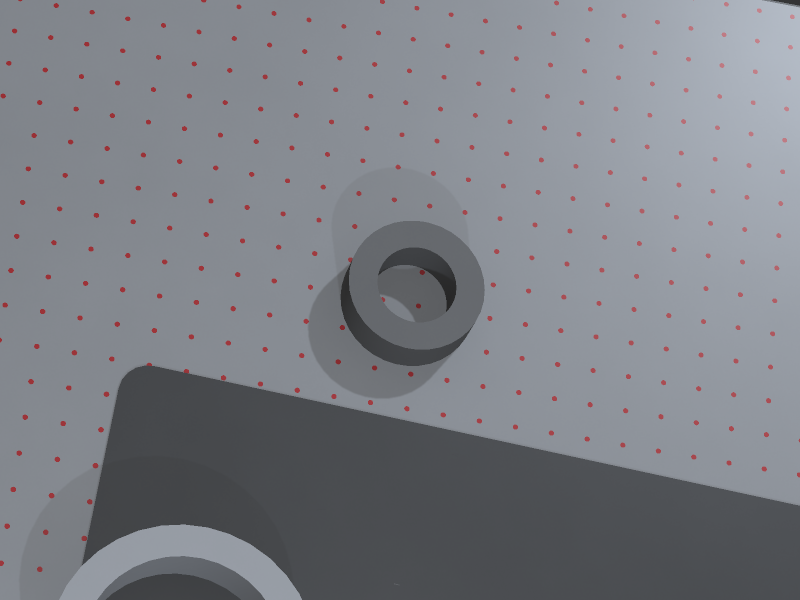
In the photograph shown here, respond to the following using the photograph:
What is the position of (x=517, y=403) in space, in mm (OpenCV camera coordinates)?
(47, 41, 1175)

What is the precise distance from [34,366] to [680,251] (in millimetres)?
272

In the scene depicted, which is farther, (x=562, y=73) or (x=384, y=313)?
(x=562, y=73)

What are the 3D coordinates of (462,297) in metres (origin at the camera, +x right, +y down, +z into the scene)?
(0.025, -0.001, 1.166)

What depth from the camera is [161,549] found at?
3.607ft

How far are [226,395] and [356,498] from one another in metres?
0.065

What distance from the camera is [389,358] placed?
1168mm

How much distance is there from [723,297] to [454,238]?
0.119 m

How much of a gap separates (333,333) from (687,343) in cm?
14.7

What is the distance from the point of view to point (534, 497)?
116.2 centimetres

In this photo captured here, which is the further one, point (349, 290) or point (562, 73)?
point (562, 73)

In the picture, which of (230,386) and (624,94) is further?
(624,94)

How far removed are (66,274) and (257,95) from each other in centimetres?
11.3

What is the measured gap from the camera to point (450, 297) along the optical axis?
1.178 metres

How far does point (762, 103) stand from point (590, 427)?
0.170m

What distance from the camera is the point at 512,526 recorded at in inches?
45.49

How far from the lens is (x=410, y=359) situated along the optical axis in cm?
116.5

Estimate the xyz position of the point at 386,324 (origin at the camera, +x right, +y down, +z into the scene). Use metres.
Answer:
(-0.005, 0.010, 1.156)

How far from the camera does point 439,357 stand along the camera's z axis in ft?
3.842

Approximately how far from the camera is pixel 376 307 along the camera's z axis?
115.8 cm

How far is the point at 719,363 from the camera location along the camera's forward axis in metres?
1.199
